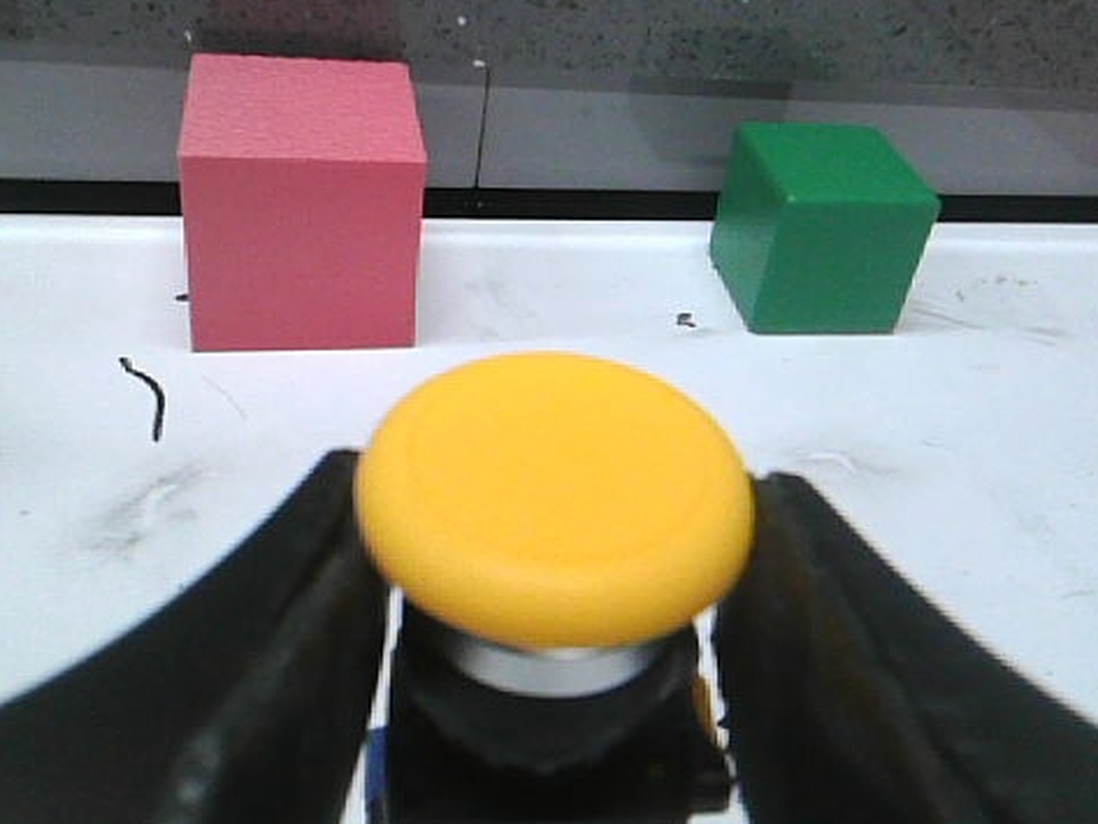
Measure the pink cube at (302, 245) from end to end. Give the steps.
True size ≈ 8.2 cm
Endpoints: (302, 59), (302, 347)
Size in the image = 347 − 59 = 288 px
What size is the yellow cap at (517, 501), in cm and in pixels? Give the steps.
True size ≈ 3.6 cm
Endpoints: (358, 501), (750, 501)
Size in the image = 750 − 358 = 392 px
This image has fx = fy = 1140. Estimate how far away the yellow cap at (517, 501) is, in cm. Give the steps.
Depth = focal length × true size / size in the image = 1140 × 3.6 / 392 = 10.5 cm
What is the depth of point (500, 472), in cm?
10.3
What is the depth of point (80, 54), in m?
0.329
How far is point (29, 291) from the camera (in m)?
0.319
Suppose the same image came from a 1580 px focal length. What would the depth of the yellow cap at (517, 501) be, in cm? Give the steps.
Depth = focal length × true size / size in the image = 1580 × 3.6 / 392 = 14.5 cm
